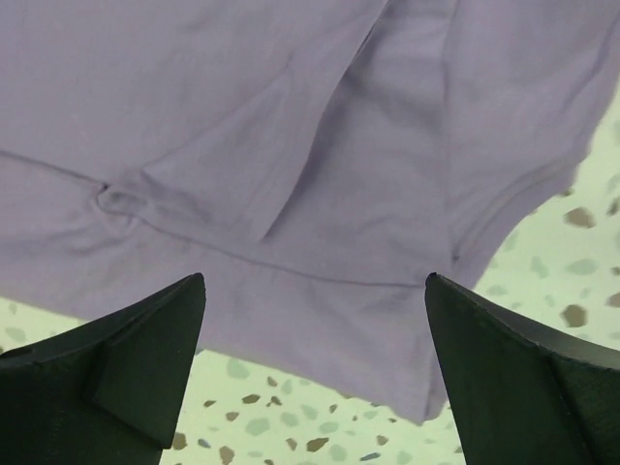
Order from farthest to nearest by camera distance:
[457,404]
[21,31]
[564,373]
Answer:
[21,31] → [457,404] → [564,373]

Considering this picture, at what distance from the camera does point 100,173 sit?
9.01 inches

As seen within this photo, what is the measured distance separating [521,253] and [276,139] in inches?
6.87

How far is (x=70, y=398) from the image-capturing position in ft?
0.226

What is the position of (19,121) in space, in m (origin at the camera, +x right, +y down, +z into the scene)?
(-0.172, -0.068, 0.218)

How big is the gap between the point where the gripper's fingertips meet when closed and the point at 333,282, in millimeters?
107

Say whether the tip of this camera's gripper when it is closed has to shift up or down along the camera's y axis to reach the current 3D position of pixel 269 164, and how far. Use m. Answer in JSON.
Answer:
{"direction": "up", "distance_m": 0.062}

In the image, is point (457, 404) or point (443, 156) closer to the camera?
point (457, 404)

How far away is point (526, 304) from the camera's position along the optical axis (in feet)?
0.861

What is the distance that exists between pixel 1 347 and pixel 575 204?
40.3cm

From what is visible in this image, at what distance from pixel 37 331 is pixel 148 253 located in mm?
107

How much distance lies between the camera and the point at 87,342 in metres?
0.081

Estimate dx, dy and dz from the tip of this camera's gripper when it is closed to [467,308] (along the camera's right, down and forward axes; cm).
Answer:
(4.4, 0.2, -4.0)

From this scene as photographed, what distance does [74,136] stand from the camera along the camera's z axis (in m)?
0.221

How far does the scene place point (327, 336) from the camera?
0.269 meters

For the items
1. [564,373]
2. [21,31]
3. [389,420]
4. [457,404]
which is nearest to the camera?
[564,373]

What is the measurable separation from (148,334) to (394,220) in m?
0.173

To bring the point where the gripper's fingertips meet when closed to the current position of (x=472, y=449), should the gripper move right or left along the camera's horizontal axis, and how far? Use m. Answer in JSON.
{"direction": "right", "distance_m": 0.045}

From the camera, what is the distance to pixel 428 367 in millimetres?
279

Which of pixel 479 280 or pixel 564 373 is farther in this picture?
pixel 479 280

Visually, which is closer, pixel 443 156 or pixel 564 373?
pixel 564 373

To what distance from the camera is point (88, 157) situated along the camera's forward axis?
0.225 m

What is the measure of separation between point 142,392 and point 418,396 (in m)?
0.240

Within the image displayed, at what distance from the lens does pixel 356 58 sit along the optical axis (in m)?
0.209

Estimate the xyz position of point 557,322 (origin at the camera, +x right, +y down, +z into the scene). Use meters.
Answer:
(0.170, 0.059, 0.267)

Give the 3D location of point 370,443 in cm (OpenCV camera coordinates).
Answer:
(4.2, 16.4, 30.4)

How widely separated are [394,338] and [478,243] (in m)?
0.087
